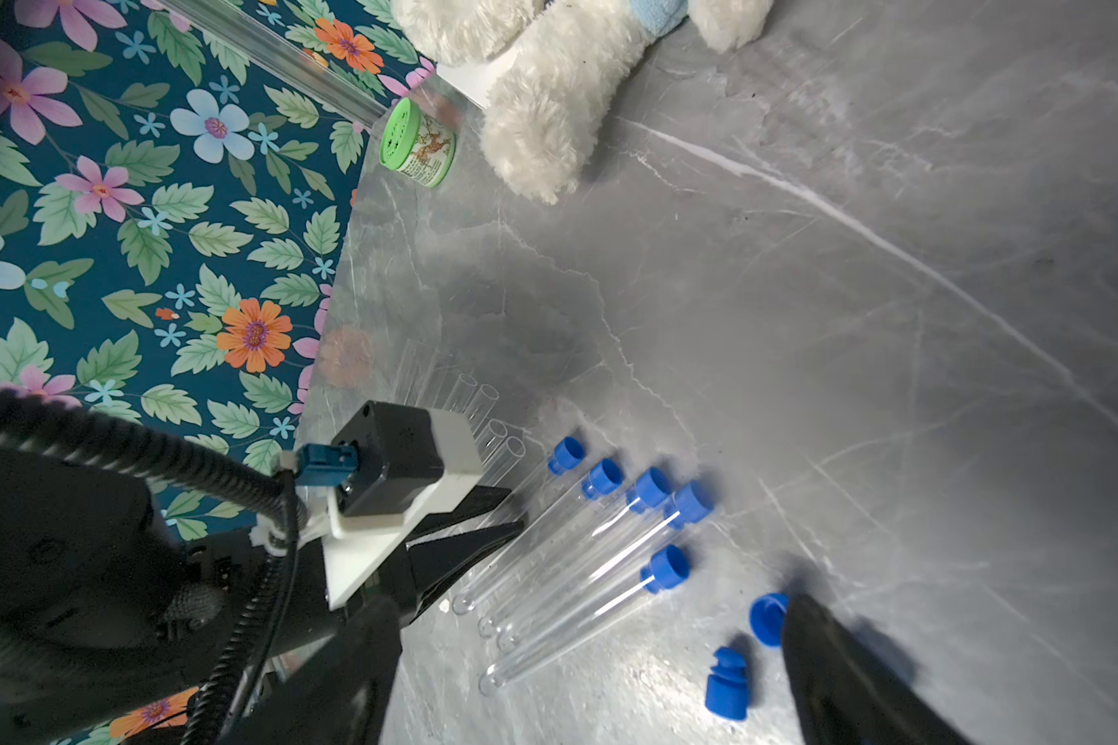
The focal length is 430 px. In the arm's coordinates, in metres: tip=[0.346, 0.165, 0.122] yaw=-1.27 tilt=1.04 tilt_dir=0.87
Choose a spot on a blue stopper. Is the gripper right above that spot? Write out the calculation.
Blue stopper: at (727, 697)
Where the gripper would land: (770, 588)
Offset right in the picture ≈ -0.016 m
Offset up in the picture ≈ -0.036 m
Picture right, in the arm's axes = (cos(yaw), sin(yaw)) = (cos(-1.27), sin(-1.27)) = (0.296, -0.955)
Picture up, in the arm's axes = (-sin(yaw), cos(yaw)) = (0.955, 0.296)
Move = offset right · picture right + offset up · picture up = -0.016 · (0.296, -0.955) + (-0.036) · (0.955, 0.296) = (-0.039, 0.005) m
New position = tip + move = (0.346, 0.165) + (-0.039, 0.005) = (0.307, 0.170) m
Distance to move = √((-0.039)² + 0.005²) = 0.039 m
Lined up (within 0.02 m)? 0.039 ≥ 0.02, so no
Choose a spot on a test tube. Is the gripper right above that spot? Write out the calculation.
Test tube: at (637, 583)
Where the gripper would land: (770, 588)
Offset right in the picture ≈ -0.063 m
Offset up in the picture ≈ -0.001 m
Picture right, in the arm's axes = (cos(yaw), sin(yaw)) = (cos(-1.27), sin(-1.27)) = (0.296, -0.955)
Picture up, in the arm's axes = (-sin(yaw), cos(yaw)) = (0.955, 0.296)
Move = offset right · picture right + offset up · picture up = -0.063 · (0.296, -0.955) + (-0.001) · (0.955, 0.296) = (-0.020, 0.060) m
New position = tip + move = (0.346, 0.165) + (-0.020, 0.060) = (0.326, 0.225) m
Distance to move = √((-0.020)² + 0.060²) = 0.063 m
Lined up (within 0.02 m)? 0.063 ≥ 0.02, so no
